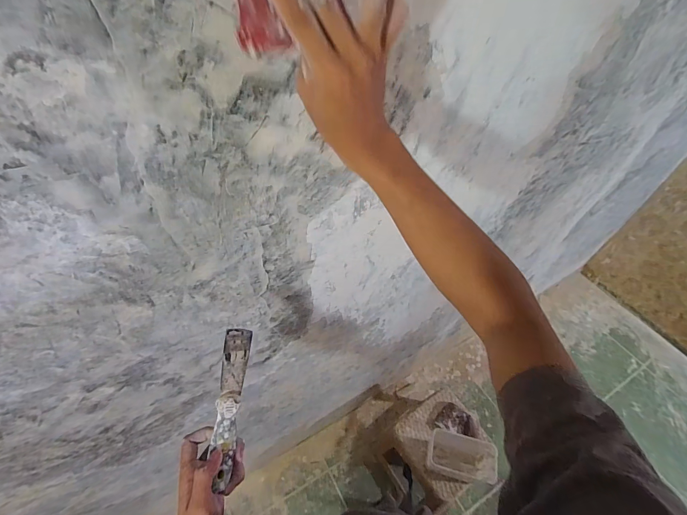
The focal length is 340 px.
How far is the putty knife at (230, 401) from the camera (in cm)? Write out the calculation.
Opposite edges: (240, 328), (215, 493)
Physical size parallel to the image plane ≈ 22.0 cm
Size in the image = √((240 − 215)² + (493 − 328)²) = 167 px
Distance from the camera = focal length × physical size / size in the image = 340 × 22.0 / 167 = 44.8 cm
